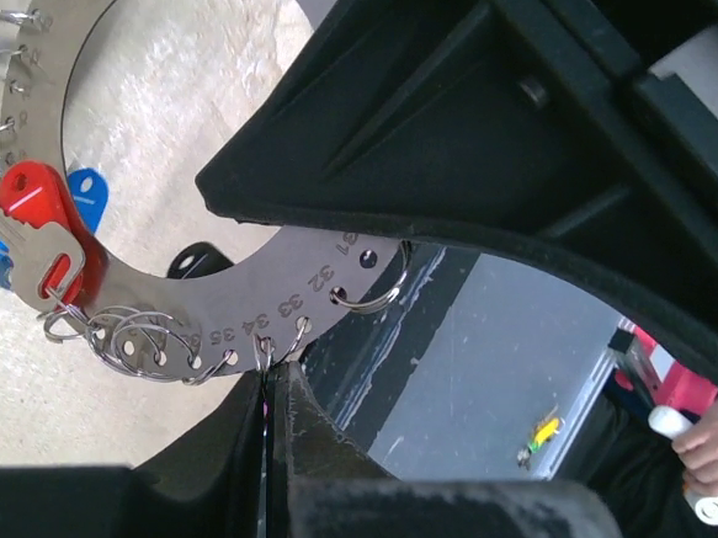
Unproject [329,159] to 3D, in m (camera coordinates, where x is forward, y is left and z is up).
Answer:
(0.118, 0.007, 0.024)

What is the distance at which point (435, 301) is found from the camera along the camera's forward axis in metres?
0.398

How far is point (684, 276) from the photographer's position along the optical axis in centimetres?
8.7

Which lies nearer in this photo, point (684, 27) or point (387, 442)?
point (684, 27)

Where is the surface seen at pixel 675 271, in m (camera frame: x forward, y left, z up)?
(0.087, -0.049, 0.000)

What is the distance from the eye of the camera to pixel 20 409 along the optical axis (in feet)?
0.686

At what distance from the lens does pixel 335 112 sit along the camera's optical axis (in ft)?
0.387

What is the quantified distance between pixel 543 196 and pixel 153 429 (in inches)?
9.24

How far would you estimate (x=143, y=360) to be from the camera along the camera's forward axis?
0.475ft

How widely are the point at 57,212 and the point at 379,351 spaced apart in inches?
10.20

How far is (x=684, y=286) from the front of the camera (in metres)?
0.087

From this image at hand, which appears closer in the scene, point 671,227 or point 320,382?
point 671,227

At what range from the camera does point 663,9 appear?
8.3 centimetres

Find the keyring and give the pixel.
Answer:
[180, 294]

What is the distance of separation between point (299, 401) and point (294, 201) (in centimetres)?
4.5

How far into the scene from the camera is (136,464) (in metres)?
0.261

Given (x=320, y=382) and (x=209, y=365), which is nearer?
(x=209, y=365)

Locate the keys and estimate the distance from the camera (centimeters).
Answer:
(32, 196), 14.2 centimeters
